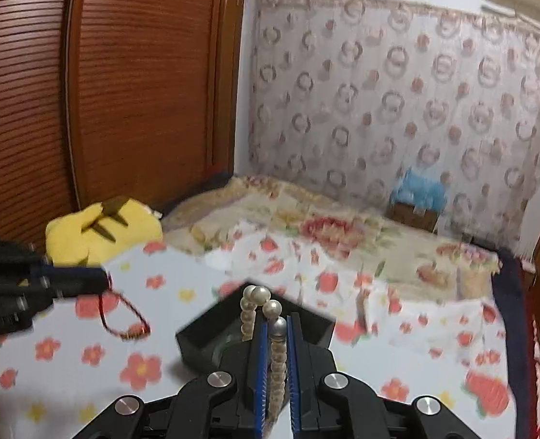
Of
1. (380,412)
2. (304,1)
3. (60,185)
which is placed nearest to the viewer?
(380,412)

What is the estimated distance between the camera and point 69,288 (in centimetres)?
16.4

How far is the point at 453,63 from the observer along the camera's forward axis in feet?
4.781

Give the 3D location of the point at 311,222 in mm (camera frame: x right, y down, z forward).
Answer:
(184, 11, 1308)

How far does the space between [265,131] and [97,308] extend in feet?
6.998

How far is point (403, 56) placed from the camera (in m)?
1.615

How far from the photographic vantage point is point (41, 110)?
67.3 centimetres

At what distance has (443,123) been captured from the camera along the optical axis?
5.421 feet

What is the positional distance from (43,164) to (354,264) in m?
1.123

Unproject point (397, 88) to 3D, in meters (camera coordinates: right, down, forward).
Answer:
(0.836, -0.898, 1.720)

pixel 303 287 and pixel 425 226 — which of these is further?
pixel 425 226

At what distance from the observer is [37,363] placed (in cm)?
26.7

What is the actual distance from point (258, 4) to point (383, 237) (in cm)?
201.9

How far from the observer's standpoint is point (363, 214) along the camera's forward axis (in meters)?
1.373

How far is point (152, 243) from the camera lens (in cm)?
55.3

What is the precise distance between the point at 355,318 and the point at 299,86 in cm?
181.8

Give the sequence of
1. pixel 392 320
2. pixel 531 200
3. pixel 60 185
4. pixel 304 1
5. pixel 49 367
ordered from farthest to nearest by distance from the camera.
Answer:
pixel 304 1 > pixel 531 200 > pixel 60 185 > pixel 392 320 > pixel 49 367

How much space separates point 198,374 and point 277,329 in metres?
0.243

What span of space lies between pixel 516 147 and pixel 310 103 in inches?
58.47

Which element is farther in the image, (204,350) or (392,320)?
(392,320)

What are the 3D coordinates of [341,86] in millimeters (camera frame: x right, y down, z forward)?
(491, -946, 1899)

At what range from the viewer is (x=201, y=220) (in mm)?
1126
